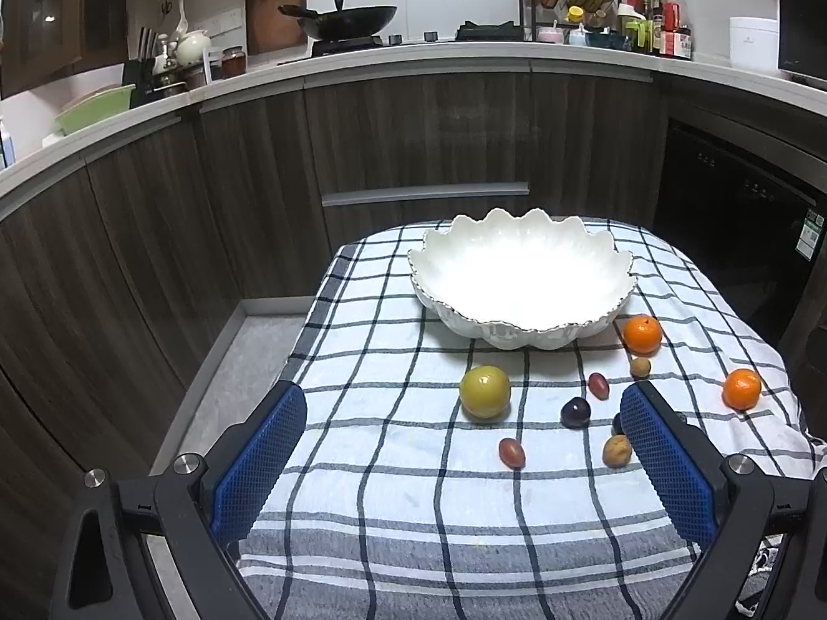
Prompt: If this image were mirrored left-to-right, would the round yellow-green fruit at column 486, row 383 then be to the left or right of the small brown speckled fruit at column 618, row 448? Format: JSON
Response: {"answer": "right"}

Prompt: In a pixel editor, which arrow, right or left, would you hold to drag a marker placed on the round yellow-green fruit at column 486, row 383 over to the small brown speckled fruit at column 618, row 448? Format: JSON
Response: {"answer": "right"}

